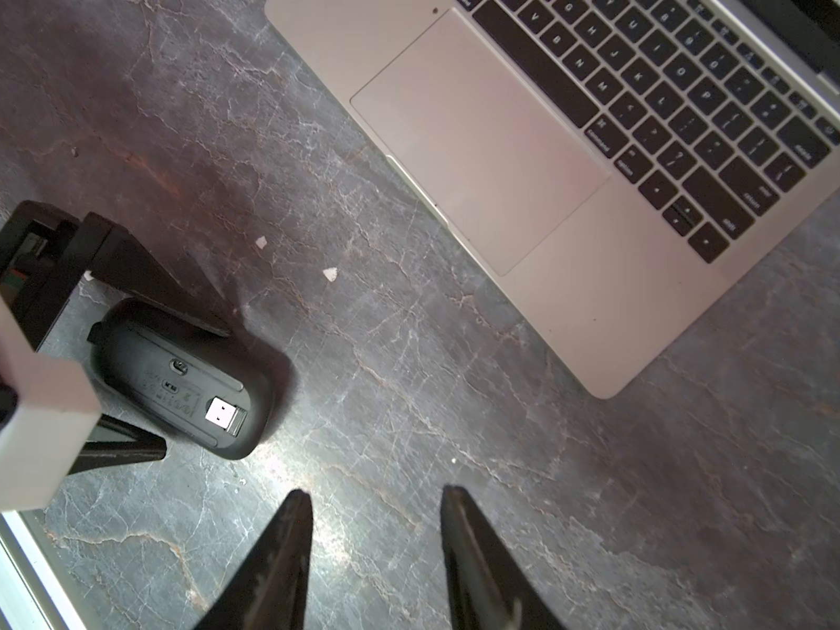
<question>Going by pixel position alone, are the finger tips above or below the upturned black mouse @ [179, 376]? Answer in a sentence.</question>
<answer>The finger tips appear below the upturned black mouse @ [179, 376] in the picture.</answer>
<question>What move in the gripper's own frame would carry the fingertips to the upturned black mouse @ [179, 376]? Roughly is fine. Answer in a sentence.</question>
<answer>The TCP reaches the upturned black mouse @ [179, 376] after a tool-frame translation of 11 cm left, 3 cm down and 9 cm forward.</answer>
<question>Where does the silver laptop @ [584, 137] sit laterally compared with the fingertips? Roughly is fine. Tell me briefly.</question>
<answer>About 12 cm right.</answer>
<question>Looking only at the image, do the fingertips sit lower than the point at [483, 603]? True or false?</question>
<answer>False.</answer>
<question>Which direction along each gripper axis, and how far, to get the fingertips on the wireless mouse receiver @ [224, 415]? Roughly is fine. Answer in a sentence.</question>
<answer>It's 8 cm left, 5 cm down and 8 cm forward.</answer>
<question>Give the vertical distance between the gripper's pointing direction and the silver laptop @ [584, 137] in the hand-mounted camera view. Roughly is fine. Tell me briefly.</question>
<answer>Estimate: 8 cm up.</answer>
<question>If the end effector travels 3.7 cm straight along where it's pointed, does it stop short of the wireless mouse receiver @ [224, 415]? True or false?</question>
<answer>true</answer>
